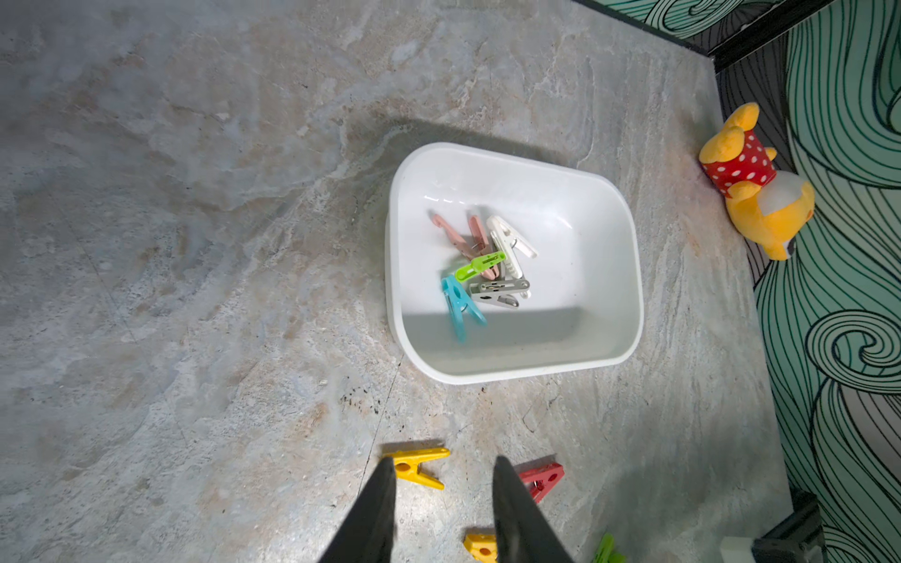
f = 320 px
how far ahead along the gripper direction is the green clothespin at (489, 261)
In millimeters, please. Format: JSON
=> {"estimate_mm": 207}
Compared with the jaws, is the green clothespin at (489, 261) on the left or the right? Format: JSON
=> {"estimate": "right"}
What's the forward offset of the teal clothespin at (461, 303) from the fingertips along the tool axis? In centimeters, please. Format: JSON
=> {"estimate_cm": 18.6}
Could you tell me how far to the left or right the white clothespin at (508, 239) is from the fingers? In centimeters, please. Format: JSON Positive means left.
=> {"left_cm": -6.0}
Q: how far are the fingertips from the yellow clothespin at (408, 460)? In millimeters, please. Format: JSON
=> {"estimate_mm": 175}
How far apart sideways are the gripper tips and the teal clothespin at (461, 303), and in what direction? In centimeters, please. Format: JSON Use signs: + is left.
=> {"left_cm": -1.5}
